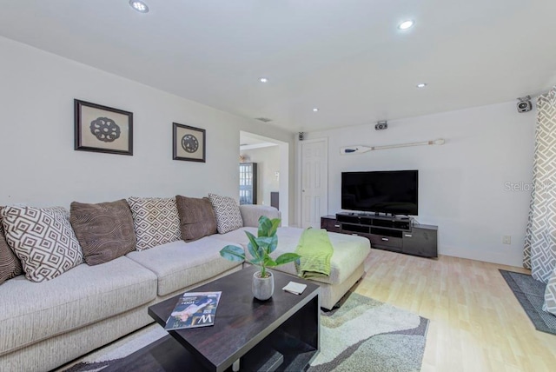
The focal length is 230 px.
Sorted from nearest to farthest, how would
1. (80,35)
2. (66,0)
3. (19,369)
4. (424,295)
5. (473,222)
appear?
(19,369) → (66,0) → (80,35) → (424,295) → (473,222)

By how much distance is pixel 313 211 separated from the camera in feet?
16.4

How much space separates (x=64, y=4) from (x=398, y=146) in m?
4.22

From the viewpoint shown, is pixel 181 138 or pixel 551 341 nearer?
pixel 551 341

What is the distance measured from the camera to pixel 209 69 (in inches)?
88.4

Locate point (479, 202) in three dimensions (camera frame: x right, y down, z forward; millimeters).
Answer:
(2875, 241, 3299)

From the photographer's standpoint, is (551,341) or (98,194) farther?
(98,194)

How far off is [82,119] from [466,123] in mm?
4735

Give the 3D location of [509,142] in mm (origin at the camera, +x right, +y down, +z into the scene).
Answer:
(3091, -586, 3094)

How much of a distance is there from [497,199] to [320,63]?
10.3ft

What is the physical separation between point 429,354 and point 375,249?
237 cm

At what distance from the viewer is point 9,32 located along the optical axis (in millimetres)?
1728

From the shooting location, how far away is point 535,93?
9.12 feet

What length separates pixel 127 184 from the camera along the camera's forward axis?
8.22 ft

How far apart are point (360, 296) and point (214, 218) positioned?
69.1 inches

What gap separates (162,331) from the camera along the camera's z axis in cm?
164

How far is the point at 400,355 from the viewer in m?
1.45

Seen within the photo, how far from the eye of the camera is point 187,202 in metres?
2.58

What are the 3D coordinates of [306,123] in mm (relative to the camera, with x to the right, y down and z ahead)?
(523, -1151, 4293)

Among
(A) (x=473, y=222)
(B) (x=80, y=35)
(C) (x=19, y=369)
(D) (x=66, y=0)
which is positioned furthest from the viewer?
(A) (x=473, y=222)

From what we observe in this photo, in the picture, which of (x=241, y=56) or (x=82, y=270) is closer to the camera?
(x=82, y=270)

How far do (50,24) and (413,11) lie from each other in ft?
8.13

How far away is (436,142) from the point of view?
3.57 metres
